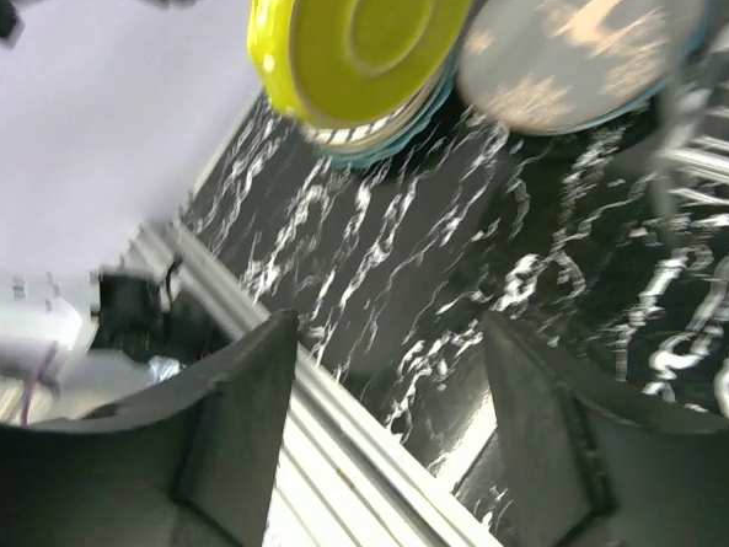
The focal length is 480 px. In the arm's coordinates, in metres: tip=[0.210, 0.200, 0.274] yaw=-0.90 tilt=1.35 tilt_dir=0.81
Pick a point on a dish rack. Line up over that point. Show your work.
Dish rack: pixel (705, 165)
Spot straight below the gripper: (583, 414)
Error right in the image ≈ 0.110 m
Error up in the image ≈ 0.121 m
Image right, in the arm's axes = (cos(yaw), sin(yaw)) = (cos(-0.90), sin(-0.90)) = (0.622, -0.783)
Image up, in the arm's axes = (-sin(yaw), cos(yaw)) = (0.783, 0.622)
Move = error right × image right + error up × image up = 0.110 × (0.622, -0.783) + 0.121 × (0.783, 0.622) = (0.163, -0.011) m
New position = tip + move = (0.210, 0.200) + (0.163, -0.011) = (0.373, 0.189) m
Length of the move = √(0.163² + (-0.011)²) = 0.163 m
Lined up before the move (within 0.02 m)? 0.163 ≥ 0.02, so no
